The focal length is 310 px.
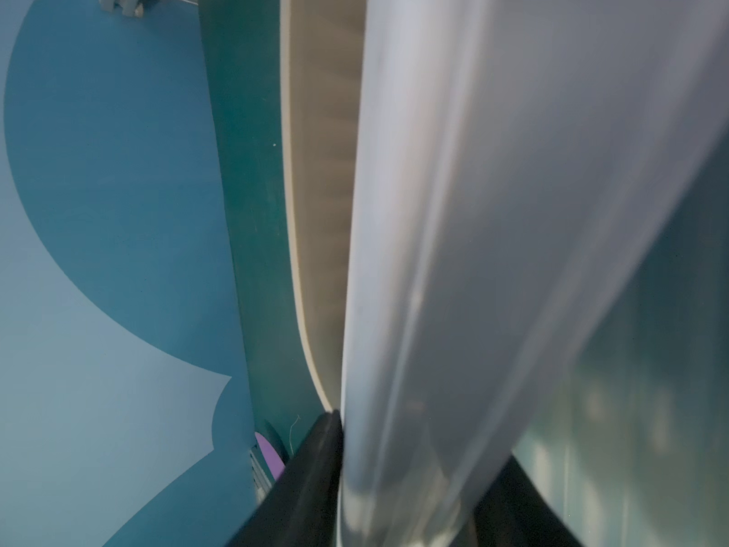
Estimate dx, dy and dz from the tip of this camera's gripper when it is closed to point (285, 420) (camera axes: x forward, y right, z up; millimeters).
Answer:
(315, -109, -128)

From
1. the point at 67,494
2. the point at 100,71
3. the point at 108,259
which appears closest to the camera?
the point at 100,71

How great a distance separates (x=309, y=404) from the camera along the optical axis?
33.4 cm

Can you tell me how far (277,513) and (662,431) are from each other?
127mm

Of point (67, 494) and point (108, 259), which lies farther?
point (67, 494)

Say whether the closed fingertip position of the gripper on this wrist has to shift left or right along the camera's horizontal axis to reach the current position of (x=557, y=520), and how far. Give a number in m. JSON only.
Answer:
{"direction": "right", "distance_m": 0.027}

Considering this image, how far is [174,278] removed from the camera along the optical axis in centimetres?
47.6

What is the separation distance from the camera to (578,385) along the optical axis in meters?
0.119

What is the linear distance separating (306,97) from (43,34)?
0.455 m

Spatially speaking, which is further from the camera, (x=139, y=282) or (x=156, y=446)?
(x=156, y=446)

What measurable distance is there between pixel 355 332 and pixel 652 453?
12.3 cm

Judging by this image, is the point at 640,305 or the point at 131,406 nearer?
the point at 640,305

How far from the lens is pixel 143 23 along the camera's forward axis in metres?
0.386

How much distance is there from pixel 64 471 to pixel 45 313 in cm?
22.0

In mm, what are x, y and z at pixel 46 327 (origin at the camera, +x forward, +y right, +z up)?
(421, -394, -61)

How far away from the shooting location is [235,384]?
573 mm

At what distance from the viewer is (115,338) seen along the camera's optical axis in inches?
18.19

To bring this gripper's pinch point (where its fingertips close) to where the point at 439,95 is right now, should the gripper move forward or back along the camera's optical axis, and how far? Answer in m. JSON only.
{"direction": "back", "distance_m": 0.038}

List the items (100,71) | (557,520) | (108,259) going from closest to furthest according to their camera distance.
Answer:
(557,520) < (100,71) < (108,259)

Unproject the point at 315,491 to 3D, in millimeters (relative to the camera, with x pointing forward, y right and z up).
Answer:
(69, -10, -44)

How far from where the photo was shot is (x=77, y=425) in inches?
18.48

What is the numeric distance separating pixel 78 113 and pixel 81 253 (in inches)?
6.12

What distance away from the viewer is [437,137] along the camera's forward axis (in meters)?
0.059

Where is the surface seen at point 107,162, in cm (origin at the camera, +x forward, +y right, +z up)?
(40.4, -31.5, 12.9)

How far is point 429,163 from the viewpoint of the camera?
0.197 ft

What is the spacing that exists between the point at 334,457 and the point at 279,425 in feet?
1.328

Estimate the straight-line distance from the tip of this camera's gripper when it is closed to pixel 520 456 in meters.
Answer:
0.092
